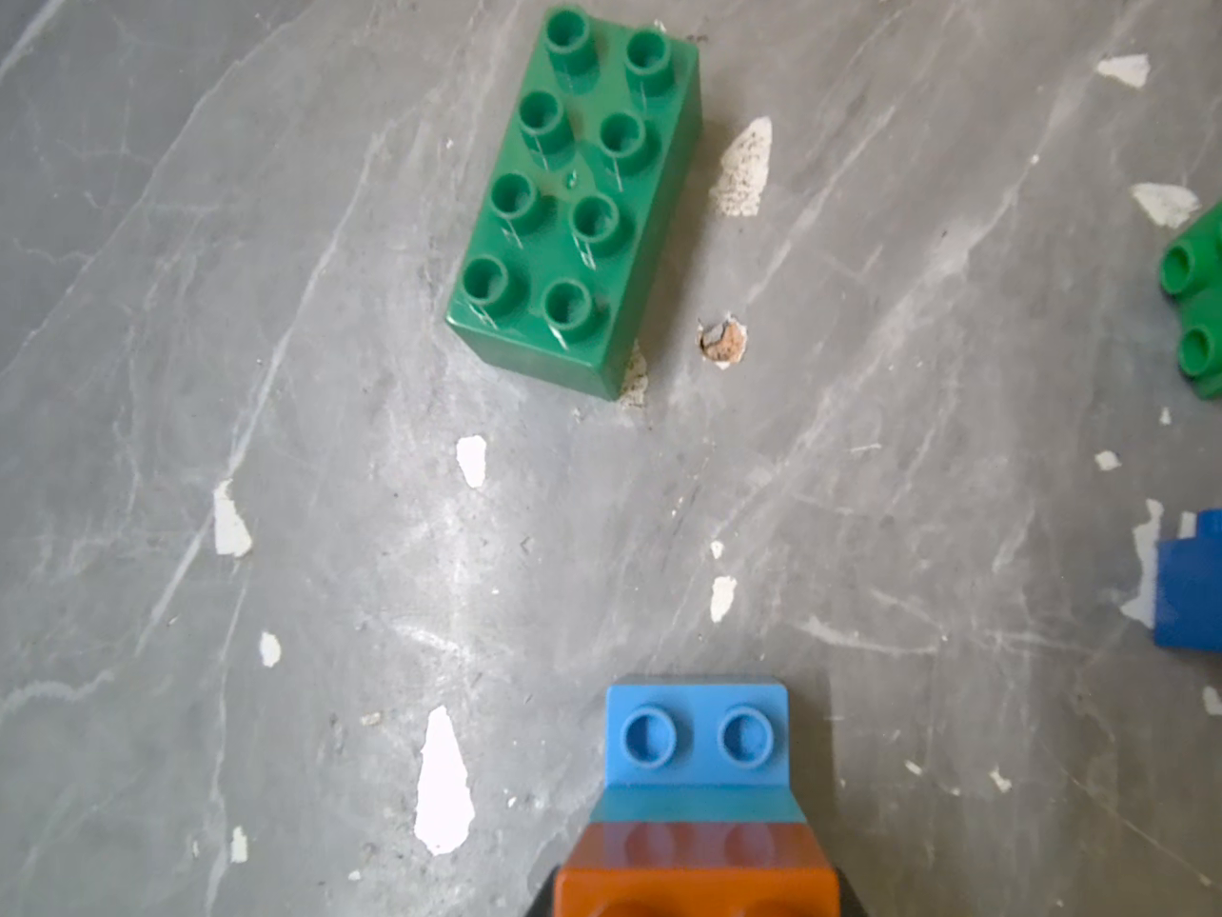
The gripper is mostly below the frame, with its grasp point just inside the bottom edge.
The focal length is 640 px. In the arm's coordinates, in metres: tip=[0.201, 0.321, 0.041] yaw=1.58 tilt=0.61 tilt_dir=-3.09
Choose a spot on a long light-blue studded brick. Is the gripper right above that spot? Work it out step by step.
Long light-blue studded brick: pixel (696, 737)
Spot straight below the gripper: (688, 902)
Gap right in the picture ≈ 0.000 m
Gap up in the picture ≈ 0.021 m
Picture right, in the arm's axes = (cos(yaw), sin(yaw)) = (cos(1.58), sin(1.58)) = (-0.009, 1.000)
Picture up, in the arm's axes = (-sin(yaw), cos(yaw)) = (-1.000, -0.009)
Move = gap right · picture right + gap up · picture up = 0.000 · (-0.009, 1.000) + 0.021 · (-1.000, -0.009) = (-0.021, 0.000) m
Target = tip + move = (0.201, 0.321) + (-0.021, 0.000) = (0.180, 0.321) m
Distance to move = √((-0.021)² + 0.000²) = 0.021 m
Lined up (within 0.02 m)? 0.021 ≥ 0.02, so no
